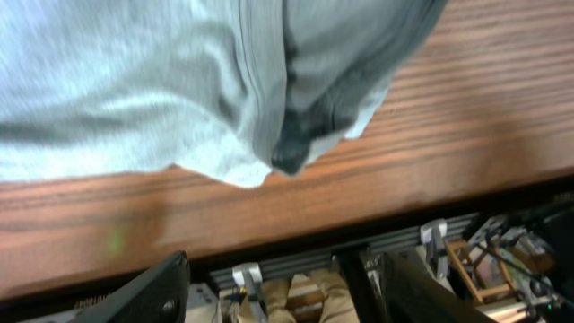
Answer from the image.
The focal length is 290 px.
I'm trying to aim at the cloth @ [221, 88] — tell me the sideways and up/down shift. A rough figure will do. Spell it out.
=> three centimetres to the left and four centimetres up
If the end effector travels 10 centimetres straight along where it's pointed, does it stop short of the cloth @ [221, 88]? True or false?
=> false
